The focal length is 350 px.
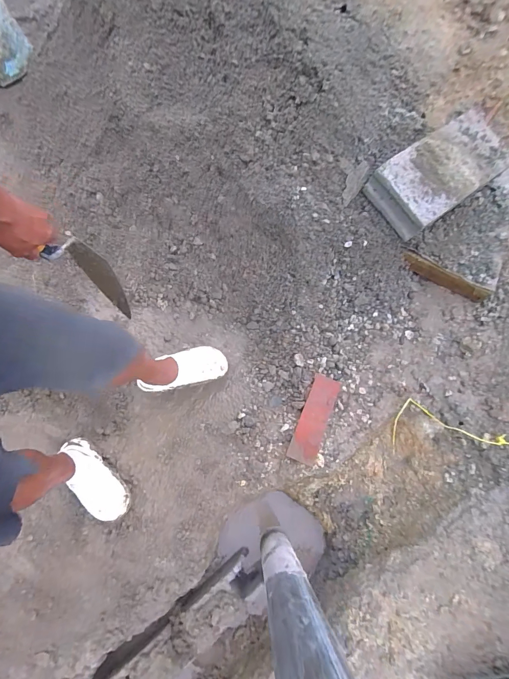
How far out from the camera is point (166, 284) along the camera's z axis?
1.167 m

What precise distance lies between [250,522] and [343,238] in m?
0.975

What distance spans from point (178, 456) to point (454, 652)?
0.831 metres

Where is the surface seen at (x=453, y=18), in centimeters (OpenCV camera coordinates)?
(86.5, -139.7, 150.8)

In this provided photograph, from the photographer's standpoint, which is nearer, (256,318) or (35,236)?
(35,236)

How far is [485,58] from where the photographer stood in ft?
4.697

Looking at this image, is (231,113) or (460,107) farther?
(460,107)

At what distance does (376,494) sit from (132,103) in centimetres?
147.6

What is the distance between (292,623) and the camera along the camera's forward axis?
45.4 cm

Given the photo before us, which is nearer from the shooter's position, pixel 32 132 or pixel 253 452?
pixel 253 452

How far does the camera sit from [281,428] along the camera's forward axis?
1011mm

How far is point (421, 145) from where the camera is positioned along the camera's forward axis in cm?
99.4

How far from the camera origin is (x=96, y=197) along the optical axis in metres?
1.192

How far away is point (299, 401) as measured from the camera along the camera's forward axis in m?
1.022

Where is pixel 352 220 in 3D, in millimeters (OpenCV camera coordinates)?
(290, -353, 1025)

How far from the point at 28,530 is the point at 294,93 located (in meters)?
1.468

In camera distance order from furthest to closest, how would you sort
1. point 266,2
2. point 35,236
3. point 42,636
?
point 266,2 → point 42,636 → point 35,236

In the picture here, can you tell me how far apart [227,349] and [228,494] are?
0.426 meters

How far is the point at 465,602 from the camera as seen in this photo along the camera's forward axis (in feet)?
2.769

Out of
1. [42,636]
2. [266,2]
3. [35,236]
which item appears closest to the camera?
[35,236]

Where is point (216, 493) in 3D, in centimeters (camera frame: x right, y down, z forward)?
(-10.7, 43.4, 97.6)

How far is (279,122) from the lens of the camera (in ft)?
3.315

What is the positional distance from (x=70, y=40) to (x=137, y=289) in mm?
987
